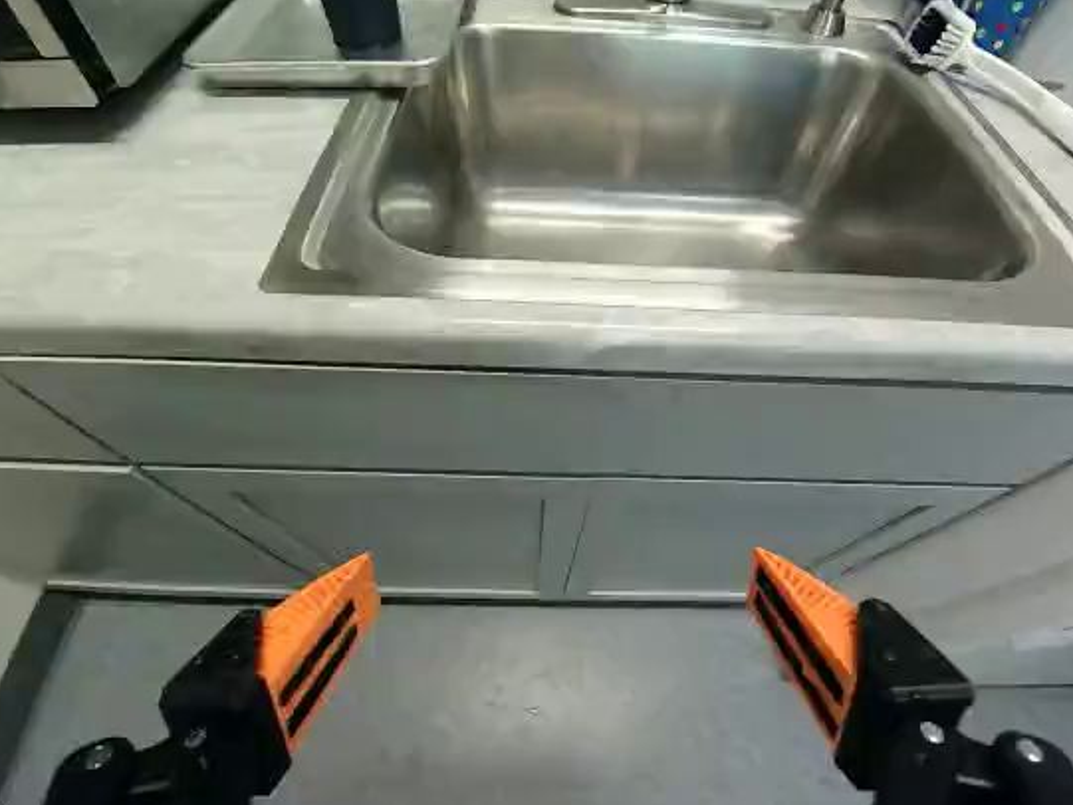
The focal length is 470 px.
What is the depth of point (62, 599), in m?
0.96
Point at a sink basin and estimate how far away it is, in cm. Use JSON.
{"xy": [699, 157], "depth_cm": 63.8}
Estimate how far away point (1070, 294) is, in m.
0.35
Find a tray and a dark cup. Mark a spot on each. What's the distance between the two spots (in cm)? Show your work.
Tray: pixel (231, 54), depth ≈ 41.6 cm
Dark cup: pixel (359, 6), depth ≈ 43.2 cm
Difference across the image ≈ 12.4 cm
Depth difference = 43.2 − 41.6 = 1.6 cm
Straight-line distance = √(difference across the image² + depth difference²) = √(12.4² + 1.6²) = 12.5 cm
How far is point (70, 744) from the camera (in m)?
0.88
